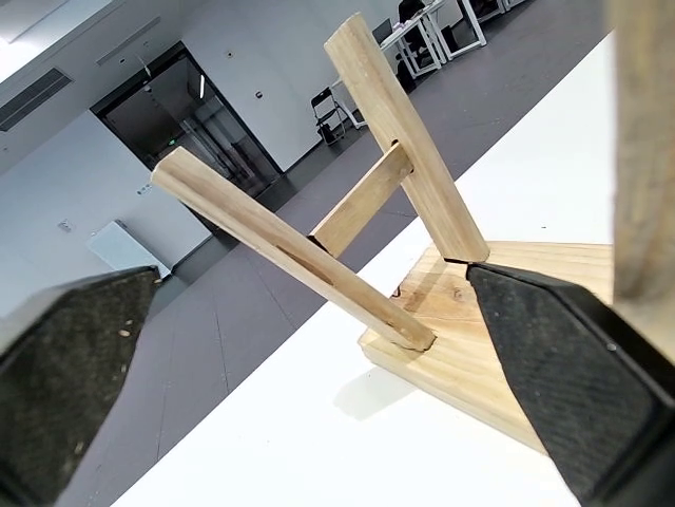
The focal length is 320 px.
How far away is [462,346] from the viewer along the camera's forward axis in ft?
0.787

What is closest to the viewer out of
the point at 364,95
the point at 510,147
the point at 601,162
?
the point at 364,95

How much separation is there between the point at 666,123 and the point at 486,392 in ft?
0.545

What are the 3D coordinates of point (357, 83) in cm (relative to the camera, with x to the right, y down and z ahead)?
(1.9, -14.2, 25.2)

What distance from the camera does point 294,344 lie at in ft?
1.454

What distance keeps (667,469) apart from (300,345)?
0.410 meters

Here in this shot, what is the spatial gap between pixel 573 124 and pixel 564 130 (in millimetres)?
16

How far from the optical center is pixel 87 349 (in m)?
0.065

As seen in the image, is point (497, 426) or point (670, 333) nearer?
point (670, 333)

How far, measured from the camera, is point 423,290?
0.311 m

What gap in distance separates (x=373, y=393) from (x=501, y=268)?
242mm

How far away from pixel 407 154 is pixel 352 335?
0.212m

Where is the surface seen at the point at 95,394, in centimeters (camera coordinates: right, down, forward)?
(-4.9, 2.7, 6.6)

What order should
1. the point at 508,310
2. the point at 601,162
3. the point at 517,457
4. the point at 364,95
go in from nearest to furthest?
the point at 508,310, the point at 517,457, the point at 364,95, the point at 601,162

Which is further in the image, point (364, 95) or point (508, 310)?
point (364, 95)

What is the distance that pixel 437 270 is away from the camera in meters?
0.323

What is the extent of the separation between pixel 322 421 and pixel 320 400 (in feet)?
0.086

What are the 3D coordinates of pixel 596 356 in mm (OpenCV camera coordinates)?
(42, 15, 51)

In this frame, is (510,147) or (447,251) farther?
(510,147)

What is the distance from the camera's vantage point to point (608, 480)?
49 millimetres

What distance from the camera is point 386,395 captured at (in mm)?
283

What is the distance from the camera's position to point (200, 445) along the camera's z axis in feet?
1.290

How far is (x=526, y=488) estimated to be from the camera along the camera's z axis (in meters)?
0.175
